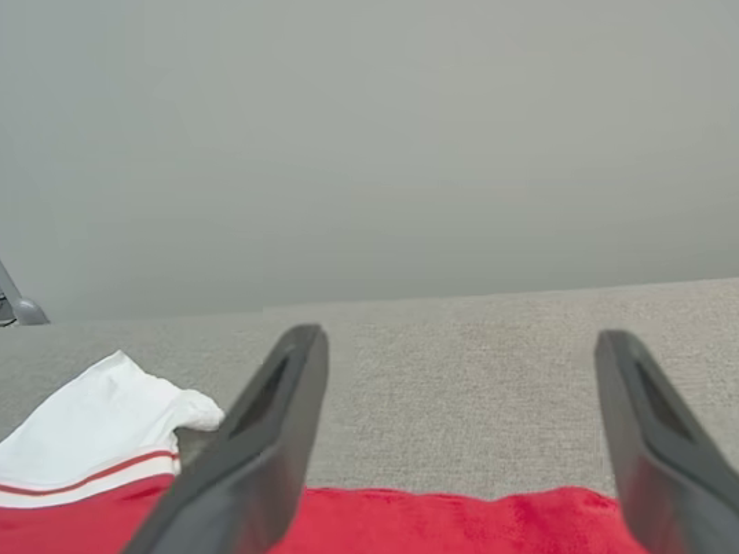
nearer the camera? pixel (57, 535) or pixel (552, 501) Pixel (552, 501).
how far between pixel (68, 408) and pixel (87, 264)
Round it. 0.49m.
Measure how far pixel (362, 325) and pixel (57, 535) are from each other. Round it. 0.22m.
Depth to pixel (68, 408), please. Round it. 0.45m.
